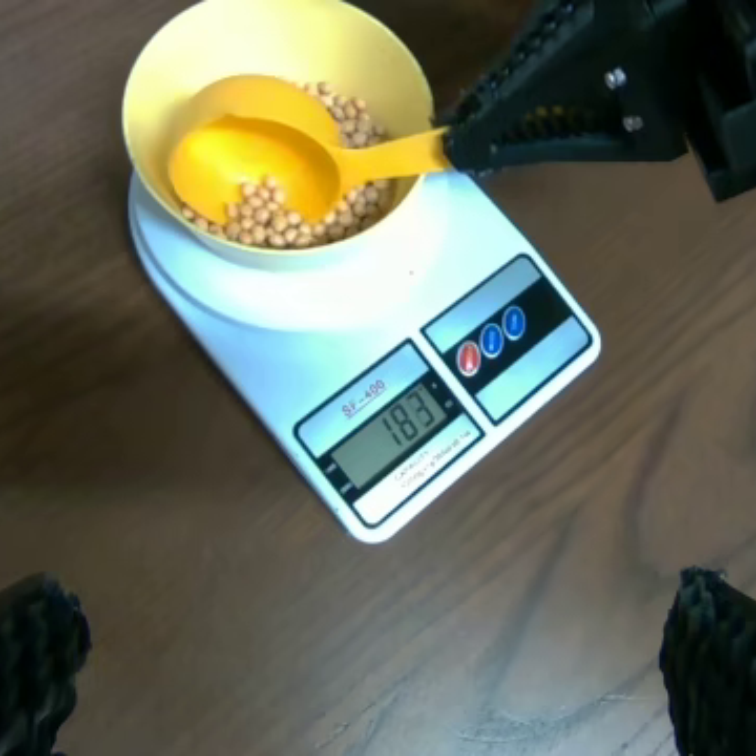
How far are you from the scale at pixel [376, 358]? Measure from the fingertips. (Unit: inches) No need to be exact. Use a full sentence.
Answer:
Distance from the claw tips to the scale at pixel [376, 358] is estimated at 8 inches.
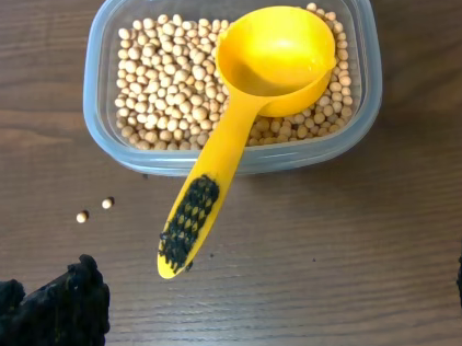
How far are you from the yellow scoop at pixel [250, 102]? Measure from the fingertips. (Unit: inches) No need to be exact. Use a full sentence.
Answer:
Distance from the claw tips to the yellow scoop at pixel [250, 102] is estimated at 4 inches.
